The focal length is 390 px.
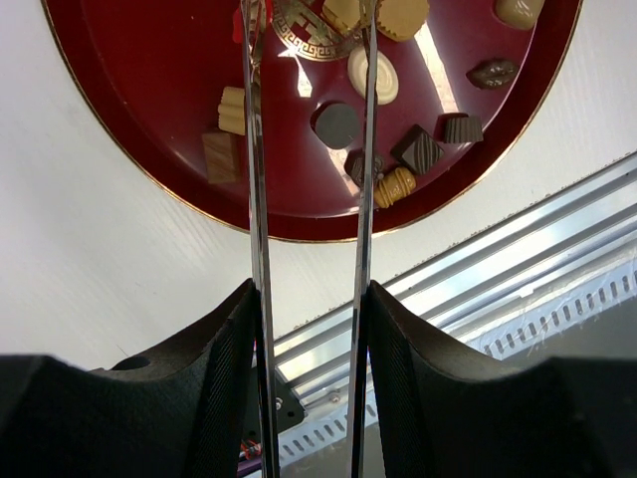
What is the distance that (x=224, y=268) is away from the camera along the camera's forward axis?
0.297m

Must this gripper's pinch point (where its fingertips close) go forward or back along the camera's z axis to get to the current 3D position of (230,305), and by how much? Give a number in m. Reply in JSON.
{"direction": "back", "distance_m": 0.035}

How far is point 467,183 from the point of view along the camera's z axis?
26.5 cm

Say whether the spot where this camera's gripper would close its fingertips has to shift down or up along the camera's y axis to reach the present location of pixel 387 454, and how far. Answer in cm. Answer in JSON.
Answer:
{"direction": "down", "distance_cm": 3.6}

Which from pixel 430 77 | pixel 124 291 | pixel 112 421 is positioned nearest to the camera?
pixel 112 421

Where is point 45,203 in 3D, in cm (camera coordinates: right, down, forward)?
(-18.8, -2.6, 26.5)

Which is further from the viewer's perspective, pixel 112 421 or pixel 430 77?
pixel 430 77

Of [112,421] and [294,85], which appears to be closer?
[112,421]

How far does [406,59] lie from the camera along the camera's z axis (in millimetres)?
251

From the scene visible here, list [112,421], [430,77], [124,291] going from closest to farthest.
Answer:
[112,421], [430,77], [124,291]

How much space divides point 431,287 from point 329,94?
0.174 meters

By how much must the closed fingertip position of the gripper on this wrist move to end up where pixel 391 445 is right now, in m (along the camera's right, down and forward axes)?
(0.020, 0.030, -0.058)

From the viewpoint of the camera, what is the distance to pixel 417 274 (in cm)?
31.7

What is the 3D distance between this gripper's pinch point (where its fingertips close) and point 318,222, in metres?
0.136

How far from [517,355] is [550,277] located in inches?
3.16

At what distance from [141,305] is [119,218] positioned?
0.233 ft

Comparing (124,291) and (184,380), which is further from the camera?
(124,291)

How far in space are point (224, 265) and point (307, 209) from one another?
3.01 inches

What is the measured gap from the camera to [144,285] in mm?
295

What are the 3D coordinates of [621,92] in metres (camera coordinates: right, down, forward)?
(0.218, -0.107, 0.279)

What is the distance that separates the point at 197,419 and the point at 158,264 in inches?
9.73

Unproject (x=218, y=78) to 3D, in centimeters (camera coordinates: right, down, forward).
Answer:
(-6.3, -10.2, 24.4)

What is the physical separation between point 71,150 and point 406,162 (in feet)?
0.728

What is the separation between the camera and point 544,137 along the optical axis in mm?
285

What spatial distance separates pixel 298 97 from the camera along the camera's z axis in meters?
0.253

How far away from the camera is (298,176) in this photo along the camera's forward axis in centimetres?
27.2

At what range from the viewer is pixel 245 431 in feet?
0.352
